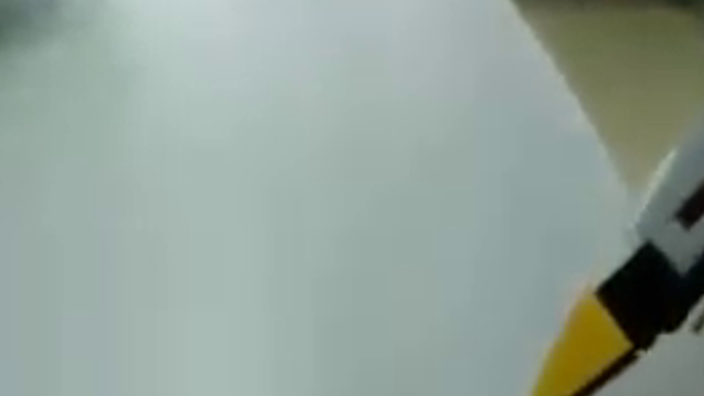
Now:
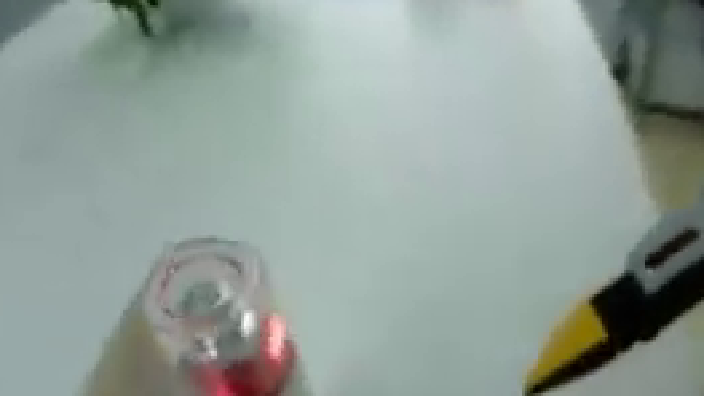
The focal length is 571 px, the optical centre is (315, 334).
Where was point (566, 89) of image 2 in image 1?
out of view
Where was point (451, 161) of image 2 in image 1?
[323, 109]
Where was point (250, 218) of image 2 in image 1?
[101, 250]
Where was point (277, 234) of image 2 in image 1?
[138, 263]
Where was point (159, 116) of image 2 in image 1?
out of view
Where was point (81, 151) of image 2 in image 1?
out of view
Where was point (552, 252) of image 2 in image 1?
[480, 198]
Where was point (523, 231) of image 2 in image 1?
[436, 179]
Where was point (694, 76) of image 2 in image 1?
out of view
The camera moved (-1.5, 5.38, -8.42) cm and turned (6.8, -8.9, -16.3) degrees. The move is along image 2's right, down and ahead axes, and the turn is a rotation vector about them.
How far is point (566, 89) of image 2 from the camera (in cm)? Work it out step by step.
Same point in image 1: out of view, so can't triangulate
Depth ≈ 53.1 cm
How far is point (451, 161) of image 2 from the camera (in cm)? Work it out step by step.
Same point in image 1: (323, 109)
Lens distortion: too large to triangulate
Depth ≈ 47.1 cm
